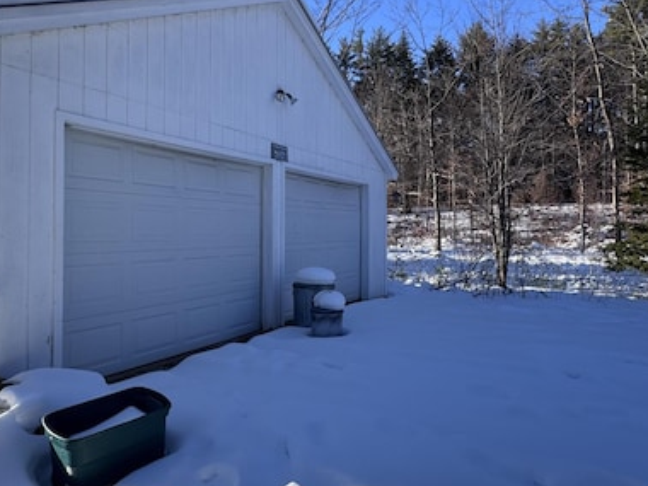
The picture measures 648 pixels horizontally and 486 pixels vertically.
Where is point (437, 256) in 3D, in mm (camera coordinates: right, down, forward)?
(3779, 423, 16142)

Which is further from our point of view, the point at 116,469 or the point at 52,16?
the point at 52,16

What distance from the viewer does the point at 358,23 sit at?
14300 mm

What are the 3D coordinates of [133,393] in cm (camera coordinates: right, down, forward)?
(-106, 83, 272)

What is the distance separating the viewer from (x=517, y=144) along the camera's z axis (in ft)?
35.9

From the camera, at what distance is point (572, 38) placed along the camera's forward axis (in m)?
17.0

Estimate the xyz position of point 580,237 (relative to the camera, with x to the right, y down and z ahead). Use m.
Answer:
(9.51, -0.23, 18.01)

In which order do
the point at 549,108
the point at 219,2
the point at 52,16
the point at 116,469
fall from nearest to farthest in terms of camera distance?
the point at 116,469 < the point at 52,16 < the point at 219,2 < the point at 549,108

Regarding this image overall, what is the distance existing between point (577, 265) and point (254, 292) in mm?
11112

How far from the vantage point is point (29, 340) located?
11.1 feet

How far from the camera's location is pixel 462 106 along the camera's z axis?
1715cm

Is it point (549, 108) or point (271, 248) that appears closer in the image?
point (271, 248)

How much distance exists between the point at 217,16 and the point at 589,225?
713 inches

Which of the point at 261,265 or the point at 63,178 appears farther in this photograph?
the point at 261,265

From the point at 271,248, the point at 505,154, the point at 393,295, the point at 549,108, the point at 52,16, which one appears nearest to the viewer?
the point at 52,16

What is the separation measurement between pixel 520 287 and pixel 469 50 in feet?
23.6

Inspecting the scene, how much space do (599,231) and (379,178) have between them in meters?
13.3

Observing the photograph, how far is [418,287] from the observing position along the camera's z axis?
34.2 ft

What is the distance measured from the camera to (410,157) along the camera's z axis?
21.1 meters

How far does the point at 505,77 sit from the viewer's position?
38.9ft

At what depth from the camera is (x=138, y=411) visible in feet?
8.59

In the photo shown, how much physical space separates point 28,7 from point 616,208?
18.0 meters

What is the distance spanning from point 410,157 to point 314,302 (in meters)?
16.7
